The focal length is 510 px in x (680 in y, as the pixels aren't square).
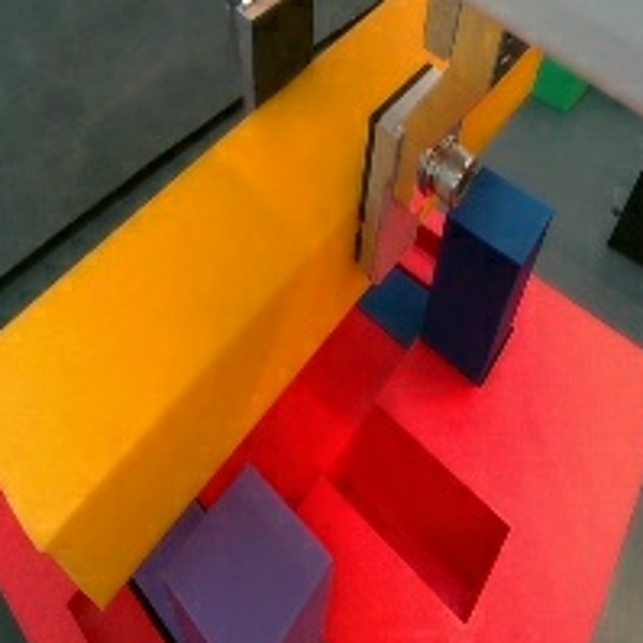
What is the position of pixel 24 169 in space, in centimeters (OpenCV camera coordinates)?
(-19.1, -7.3, 31.1)

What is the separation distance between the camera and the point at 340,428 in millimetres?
218

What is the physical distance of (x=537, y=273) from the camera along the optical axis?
33.4 centimetres

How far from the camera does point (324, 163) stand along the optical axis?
0.417 ft

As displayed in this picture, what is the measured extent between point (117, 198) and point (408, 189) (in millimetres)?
292

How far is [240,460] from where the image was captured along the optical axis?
0.683 feet

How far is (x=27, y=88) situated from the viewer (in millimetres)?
312

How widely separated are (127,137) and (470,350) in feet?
0.87

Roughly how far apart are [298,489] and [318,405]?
0.103 ft

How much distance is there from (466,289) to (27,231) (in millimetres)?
271

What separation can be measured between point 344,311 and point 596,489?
0.12 m

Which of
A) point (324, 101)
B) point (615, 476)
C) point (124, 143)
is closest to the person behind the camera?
point (324, 101)

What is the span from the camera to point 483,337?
205mm

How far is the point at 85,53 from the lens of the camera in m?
0.33

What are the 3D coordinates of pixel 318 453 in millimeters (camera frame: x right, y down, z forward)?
(-1, 41, 212)

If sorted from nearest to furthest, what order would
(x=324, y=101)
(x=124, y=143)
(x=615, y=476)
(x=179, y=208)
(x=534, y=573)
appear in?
1. (x=179, y=208)
2. (x=324, y=101)
3. (x=534, y=573)
4. (x=615, y=476)
5. (x=124, y=143)

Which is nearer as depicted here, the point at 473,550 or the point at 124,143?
the point at 473,550

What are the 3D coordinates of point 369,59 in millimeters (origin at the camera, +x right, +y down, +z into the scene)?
(14, -58, 148)

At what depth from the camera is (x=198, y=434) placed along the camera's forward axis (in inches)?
4.21

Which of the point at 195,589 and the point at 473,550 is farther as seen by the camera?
the point at 473,550

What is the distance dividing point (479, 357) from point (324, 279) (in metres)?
0.11

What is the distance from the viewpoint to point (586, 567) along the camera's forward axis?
18.5cm

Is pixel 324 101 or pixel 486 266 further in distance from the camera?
pixel 486 266
